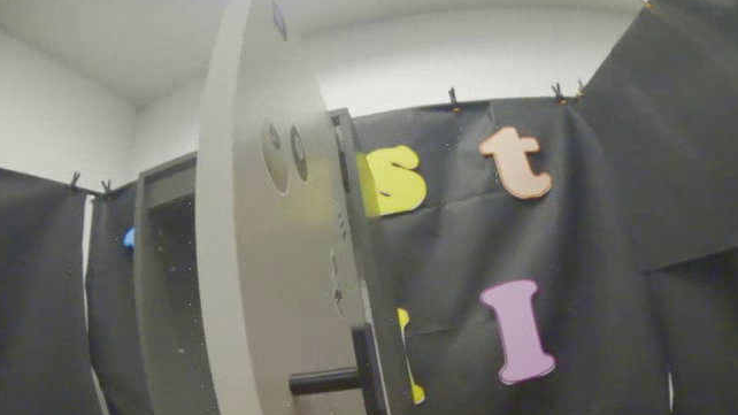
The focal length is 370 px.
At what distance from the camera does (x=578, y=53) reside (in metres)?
1.45

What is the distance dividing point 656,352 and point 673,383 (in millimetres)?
124

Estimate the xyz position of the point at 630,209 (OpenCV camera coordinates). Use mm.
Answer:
(717, -42, 847)

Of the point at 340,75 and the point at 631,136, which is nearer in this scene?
the point at 631,136

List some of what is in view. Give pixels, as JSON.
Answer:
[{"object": "dark bar handle", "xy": [329, 379]}, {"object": "shoe cabinet door", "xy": [266, 255]}]

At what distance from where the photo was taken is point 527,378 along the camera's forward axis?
782mm

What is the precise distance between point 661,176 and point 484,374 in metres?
0.76

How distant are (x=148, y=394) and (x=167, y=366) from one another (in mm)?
607

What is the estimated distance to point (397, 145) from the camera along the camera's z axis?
1088 millimetres

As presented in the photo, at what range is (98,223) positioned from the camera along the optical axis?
1.15 metres

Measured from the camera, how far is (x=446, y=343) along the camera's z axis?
0.85m

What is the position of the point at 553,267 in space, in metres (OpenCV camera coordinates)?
(0.483, 0.158, 0.876)

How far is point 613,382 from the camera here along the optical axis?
2.382 feet

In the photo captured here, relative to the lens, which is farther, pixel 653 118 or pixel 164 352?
pixel 653 118

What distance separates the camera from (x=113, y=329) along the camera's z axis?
3.131ft

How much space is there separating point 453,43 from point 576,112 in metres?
0.81

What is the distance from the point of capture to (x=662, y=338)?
0.70 m

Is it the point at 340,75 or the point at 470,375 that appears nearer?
the point at 470,375
